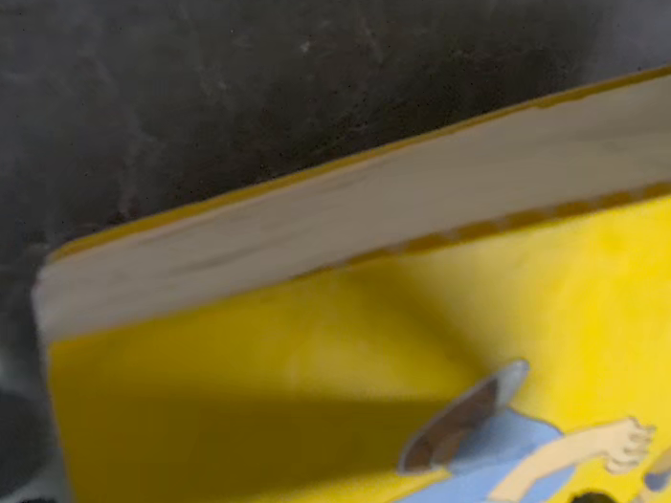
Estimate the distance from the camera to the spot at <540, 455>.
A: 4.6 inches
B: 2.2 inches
A
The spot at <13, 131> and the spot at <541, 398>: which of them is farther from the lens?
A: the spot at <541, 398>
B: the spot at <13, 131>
A
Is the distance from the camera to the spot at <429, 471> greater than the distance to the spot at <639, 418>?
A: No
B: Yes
A
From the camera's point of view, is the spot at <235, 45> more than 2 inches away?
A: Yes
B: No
A
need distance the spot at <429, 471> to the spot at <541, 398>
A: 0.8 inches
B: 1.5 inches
A
